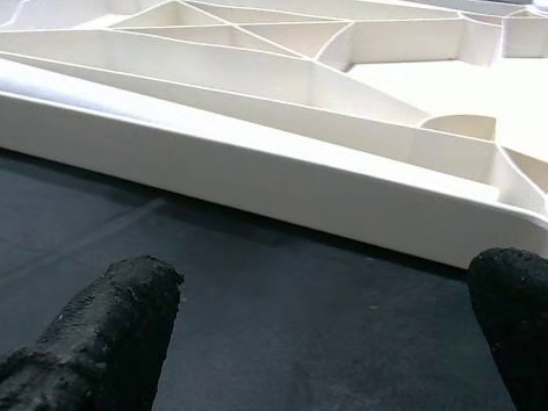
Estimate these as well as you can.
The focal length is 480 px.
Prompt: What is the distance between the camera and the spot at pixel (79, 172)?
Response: ~264 mm

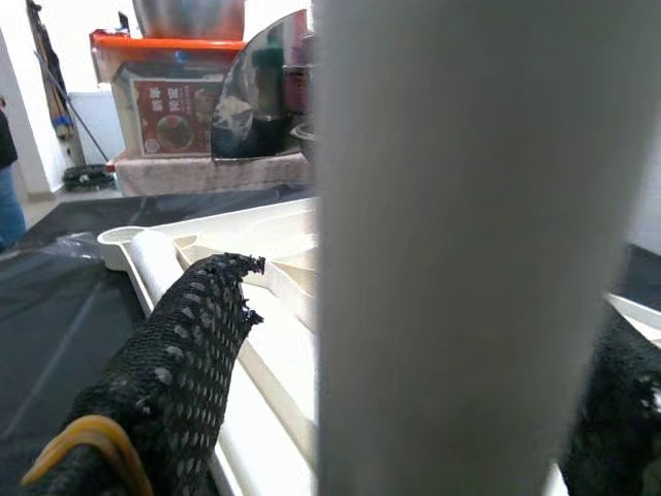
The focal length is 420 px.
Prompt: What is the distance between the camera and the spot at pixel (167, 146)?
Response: ~1063 mm

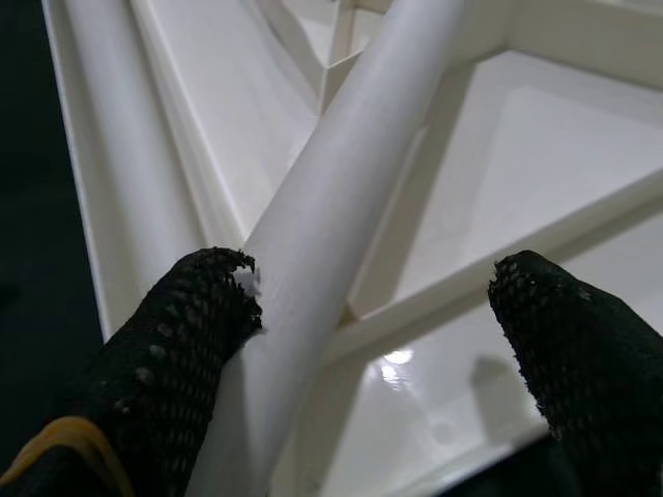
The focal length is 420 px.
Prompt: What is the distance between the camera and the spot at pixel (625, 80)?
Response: ~206 mm

